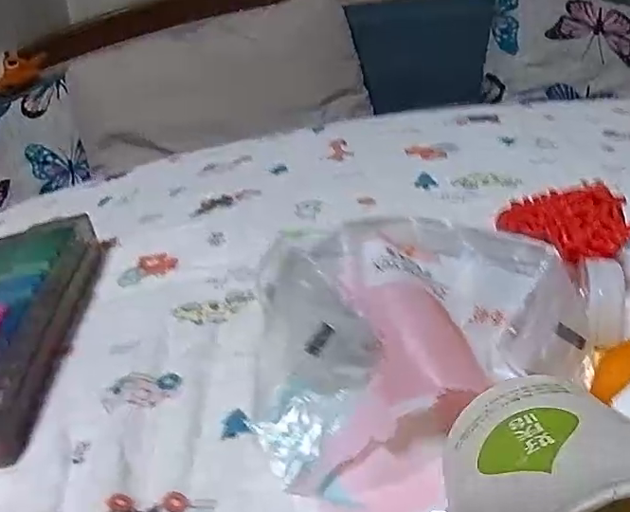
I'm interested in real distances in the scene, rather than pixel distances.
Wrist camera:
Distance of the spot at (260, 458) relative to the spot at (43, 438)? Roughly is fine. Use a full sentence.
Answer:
A straight line from the spot at (43, 438) to the spot at (260, 458) would be 5 inches long.
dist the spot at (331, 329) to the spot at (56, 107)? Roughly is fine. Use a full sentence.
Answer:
The segment joining the spot at (331, 329) and the spot at (56, 107) has a length of 47 inches.
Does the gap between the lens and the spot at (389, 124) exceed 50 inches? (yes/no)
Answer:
No.
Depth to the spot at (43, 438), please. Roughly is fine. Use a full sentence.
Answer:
In this image, the depth of the spot at (43, 438) is roughly 11 inches.
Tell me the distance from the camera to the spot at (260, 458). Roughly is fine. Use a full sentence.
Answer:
The spot at (260, 458) has a depth from the camera of 10 inches.
